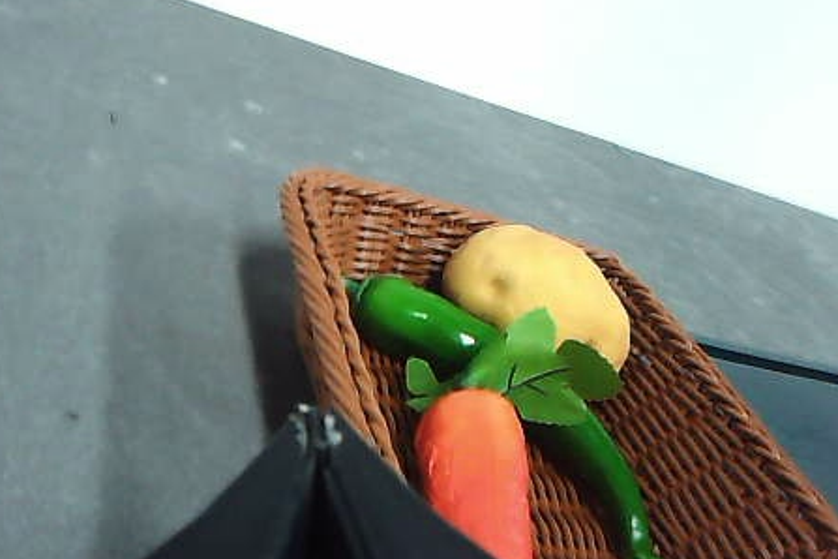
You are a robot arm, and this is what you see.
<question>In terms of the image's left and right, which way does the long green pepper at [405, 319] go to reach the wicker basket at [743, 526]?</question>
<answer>Right</answer>
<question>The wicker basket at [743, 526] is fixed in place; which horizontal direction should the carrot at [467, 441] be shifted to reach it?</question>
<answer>Right</answer>
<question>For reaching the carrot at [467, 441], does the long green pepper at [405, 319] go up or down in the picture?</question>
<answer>Down</answer>
